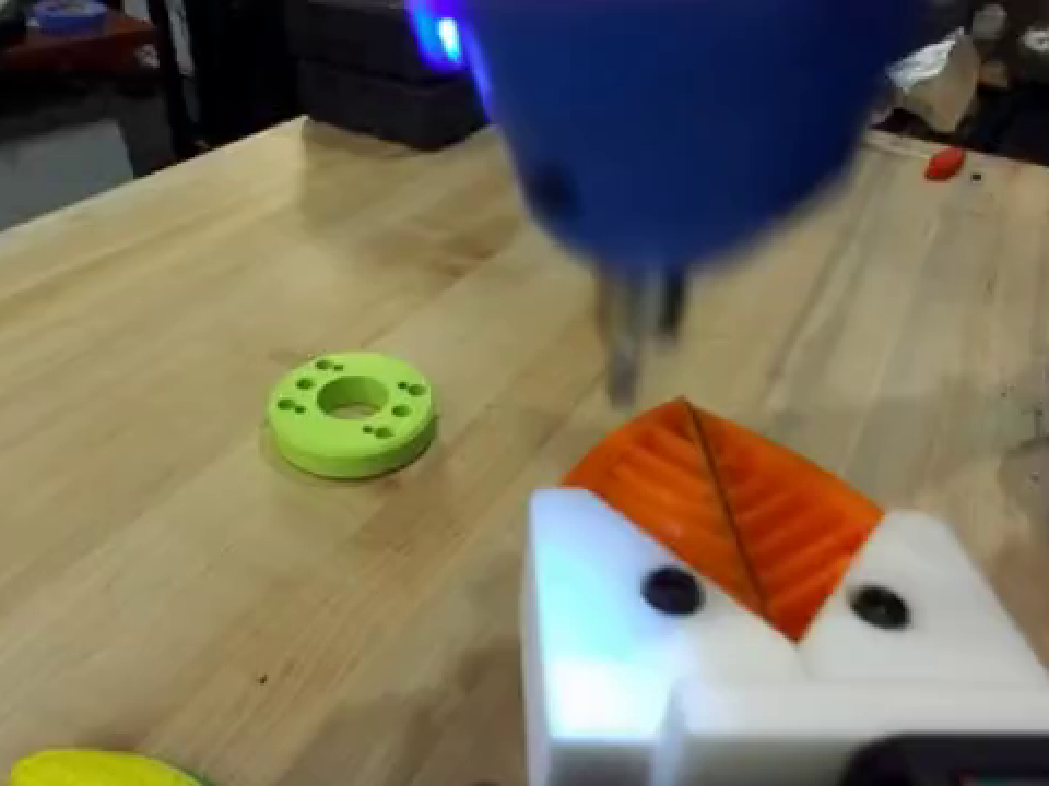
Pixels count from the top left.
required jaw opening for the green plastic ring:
8.8 cm
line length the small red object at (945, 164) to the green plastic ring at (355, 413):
66.2 cm
